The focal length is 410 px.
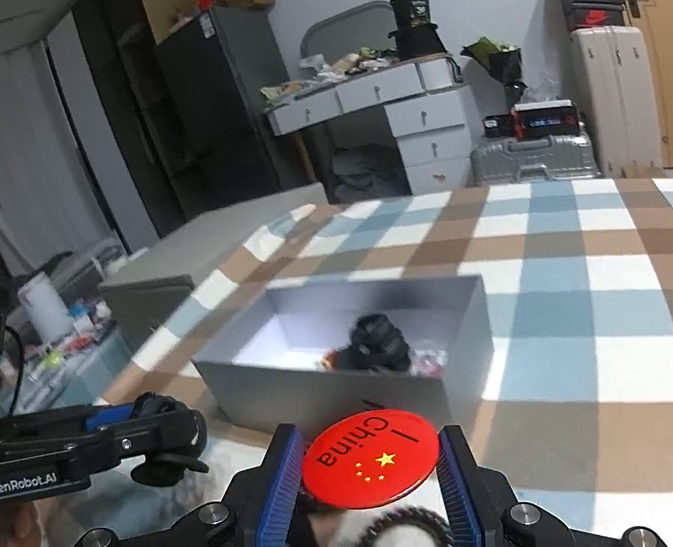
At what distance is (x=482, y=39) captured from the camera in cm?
152.6

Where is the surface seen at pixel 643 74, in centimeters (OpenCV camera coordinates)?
(113.0, -82.8, 108.5)

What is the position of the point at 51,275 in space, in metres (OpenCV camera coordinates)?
(-1.369, -0.044, 1.596)

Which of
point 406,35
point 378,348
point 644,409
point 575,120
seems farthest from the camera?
point 406,35

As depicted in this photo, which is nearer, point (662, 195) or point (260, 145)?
point (662, 195)

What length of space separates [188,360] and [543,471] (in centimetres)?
37.0

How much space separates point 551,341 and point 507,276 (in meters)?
0.10

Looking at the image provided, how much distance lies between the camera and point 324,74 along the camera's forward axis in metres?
1.80

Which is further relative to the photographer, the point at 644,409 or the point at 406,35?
the point at 406,35

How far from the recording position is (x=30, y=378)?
856mm

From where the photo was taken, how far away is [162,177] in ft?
8.54

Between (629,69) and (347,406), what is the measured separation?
5.460 ft

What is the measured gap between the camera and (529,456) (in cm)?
18.0

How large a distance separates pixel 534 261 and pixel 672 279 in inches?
5.37

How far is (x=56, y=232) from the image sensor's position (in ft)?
9.07

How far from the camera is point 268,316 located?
1.109ft

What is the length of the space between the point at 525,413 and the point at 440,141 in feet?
5.46

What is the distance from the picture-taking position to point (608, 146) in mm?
1290

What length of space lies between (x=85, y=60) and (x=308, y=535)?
3349 millimetres

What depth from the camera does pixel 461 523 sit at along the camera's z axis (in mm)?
74

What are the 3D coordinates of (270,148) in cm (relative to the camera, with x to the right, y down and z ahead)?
(-35.5, -67.6, 208.6)

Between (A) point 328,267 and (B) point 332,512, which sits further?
(A) point 328,267

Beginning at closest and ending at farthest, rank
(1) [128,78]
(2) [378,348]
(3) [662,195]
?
1. (2) [378,348]
2. (3) [662,195]
3. (1) [128,78]
